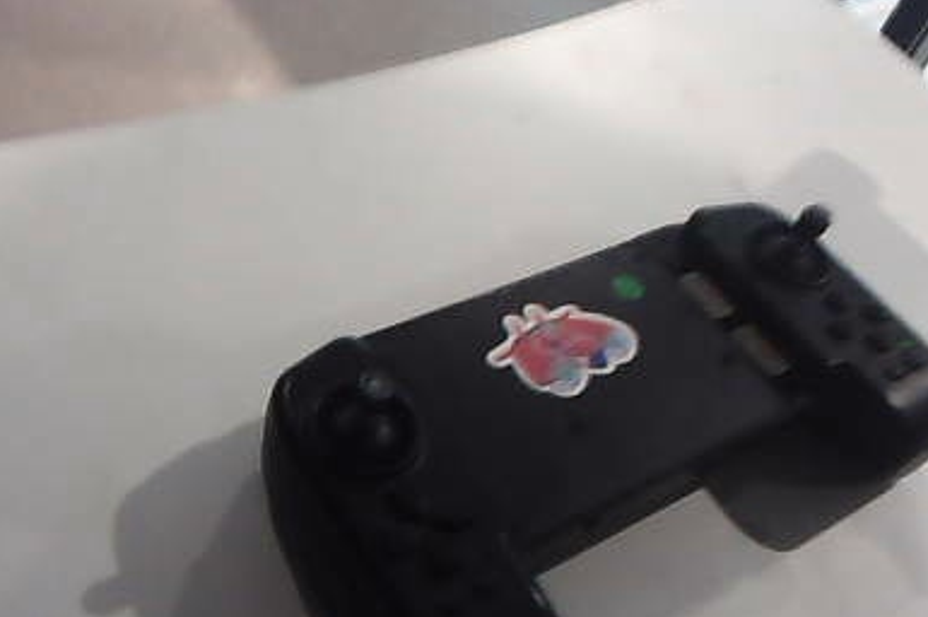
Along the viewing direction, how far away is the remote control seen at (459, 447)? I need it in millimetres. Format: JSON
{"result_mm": 297}
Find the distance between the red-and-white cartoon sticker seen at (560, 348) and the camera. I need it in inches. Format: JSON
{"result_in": 13.2}
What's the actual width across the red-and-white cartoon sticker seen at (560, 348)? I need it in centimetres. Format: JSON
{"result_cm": 3.5}
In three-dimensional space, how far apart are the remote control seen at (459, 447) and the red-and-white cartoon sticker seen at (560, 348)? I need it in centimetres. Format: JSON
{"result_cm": 5.6}
